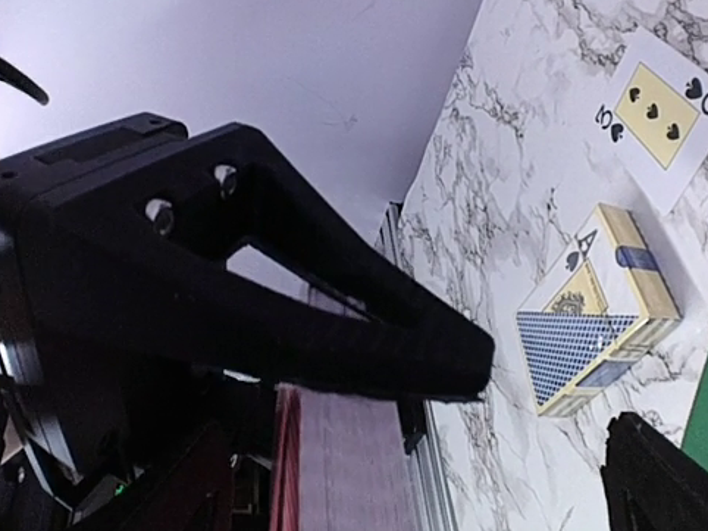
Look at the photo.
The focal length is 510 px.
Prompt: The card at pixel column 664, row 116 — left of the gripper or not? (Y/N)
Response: N

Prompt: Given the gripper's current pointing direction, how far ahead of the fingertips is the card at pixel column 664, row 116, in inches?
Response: 6 inches

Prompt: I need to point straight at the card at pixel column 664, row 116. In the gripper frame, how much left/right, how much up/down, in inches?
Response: right 5 inches, up 1 inch

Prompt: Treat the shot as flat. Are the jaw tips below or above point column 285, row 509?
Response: above

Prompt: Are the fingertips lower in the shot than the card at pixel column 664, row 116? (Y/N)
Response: Y

